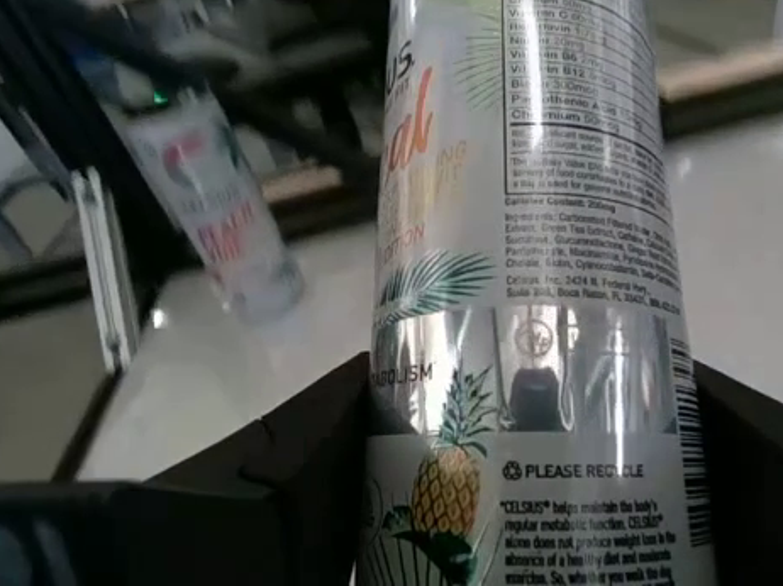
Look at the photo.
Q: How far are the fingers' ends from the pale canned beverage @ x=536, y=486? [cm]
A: 4.1 cm
